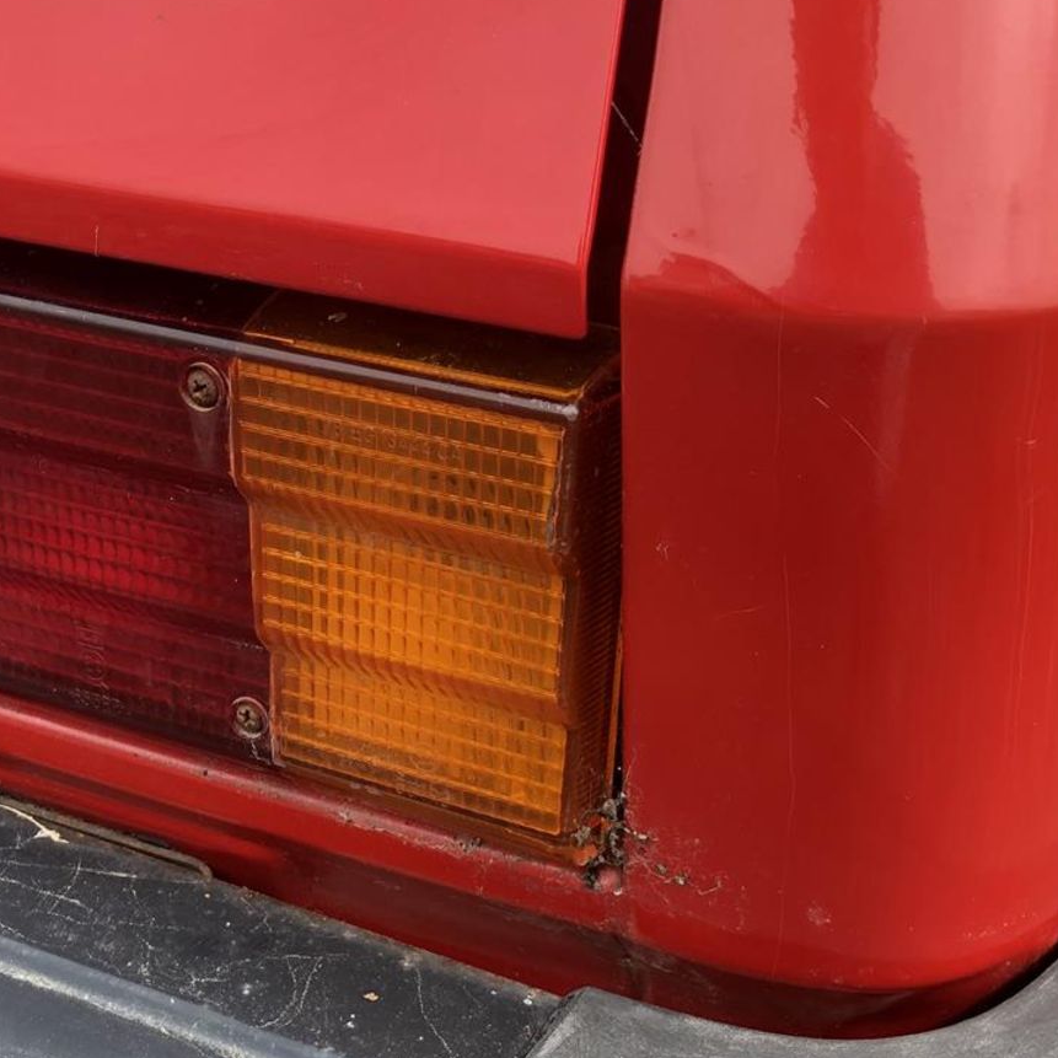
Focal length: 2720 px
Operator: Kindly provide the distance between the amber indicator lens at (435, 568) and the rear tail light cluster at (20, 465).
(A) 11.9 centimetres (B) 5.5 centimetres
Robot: (A) 11.9 centimetres
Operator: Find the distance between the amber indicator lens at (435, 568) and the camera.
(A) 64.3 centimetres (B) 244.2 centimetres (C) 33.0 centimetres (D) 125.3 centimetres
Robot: (A) 64.3 centimetres
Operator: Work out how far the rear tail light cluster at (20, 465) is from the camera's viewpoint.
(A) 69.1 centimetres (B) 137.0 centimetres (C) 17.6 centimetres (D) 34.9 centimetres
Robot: (A) 69.1 centimetres
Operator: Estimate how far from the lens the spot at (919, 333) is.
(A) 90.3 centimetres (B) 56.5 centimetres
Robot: (B) 56.5 centimetres
